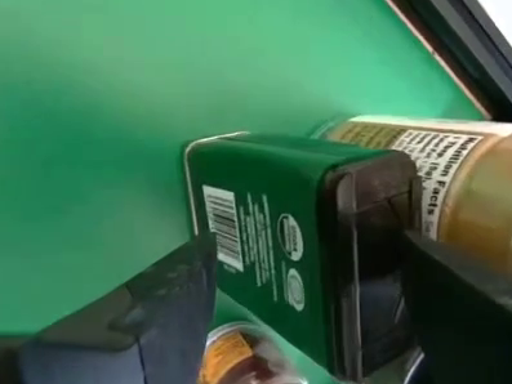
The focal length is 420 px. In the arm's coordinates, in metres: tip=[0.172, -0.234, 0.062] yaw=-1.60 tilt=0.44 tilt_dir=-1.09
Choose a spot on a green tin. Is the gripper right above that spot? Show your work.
Green tin: at (281, 244)
Where the gripper would land: (309, 258)
Offset right in the image ≈ -0.005 m
Offset up in the image ≈ 0.003 m
Image right, in the arm's axes = (cos(yaw), sin(yaw)) = (cos(-1.60), sin(-1.60)) = (-0.029, -1.000)
Image up, in the arm's axes = (-sin(yaw), cos(yaw)) = (1.000, -0.029)
Move = offset right × image right + offset up × image up = -0.005 × (-0.029, -1.000) + 0.003 × (1.000, -0.029) = (0.003, 0.005) m
Target = tip + move = (0.172, -0.234) + (0.003, 0.005) = (0.175, -0.229) m
Distance to move = √(0.003² + 0.005²) = 0.006 m
Lined up (within 0.02 m)? 0.006 < 0.02, so yes
